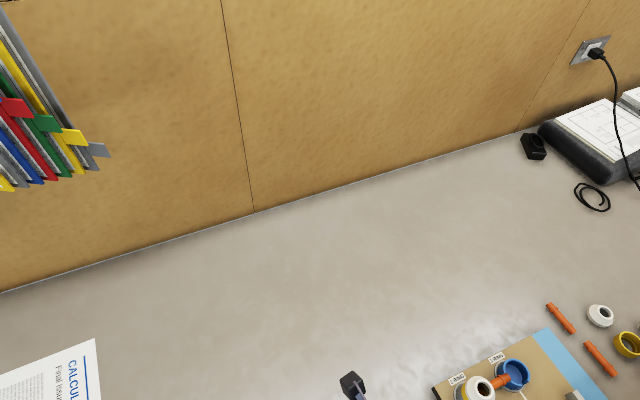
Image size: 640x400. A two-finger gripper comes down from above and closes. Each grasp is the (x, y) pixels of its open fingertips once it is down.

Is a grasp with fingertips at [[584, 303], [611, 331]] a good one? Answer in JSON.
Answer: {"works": true}

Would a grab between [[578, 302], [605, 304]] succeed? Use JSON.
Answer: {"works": false, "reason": "slips"}

